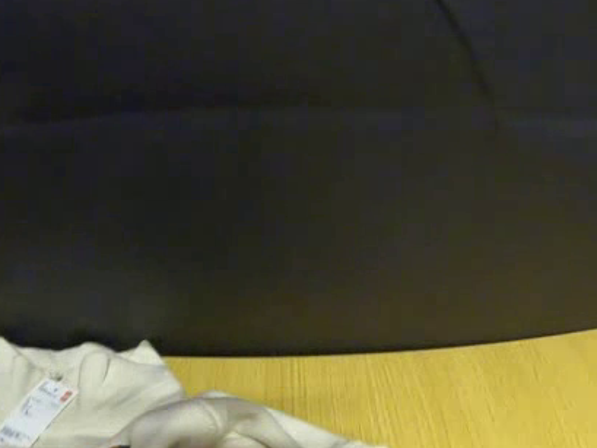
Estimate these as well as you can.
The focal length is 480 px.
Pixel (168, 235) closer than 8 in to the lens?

No.

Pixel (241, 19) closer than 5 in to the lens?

No.

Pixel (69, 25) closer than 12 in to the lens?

Yes.

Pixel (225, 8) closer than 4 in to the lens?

No.

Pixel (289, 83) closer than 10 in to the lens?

Yes.

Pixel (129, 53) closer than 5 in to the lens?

No.

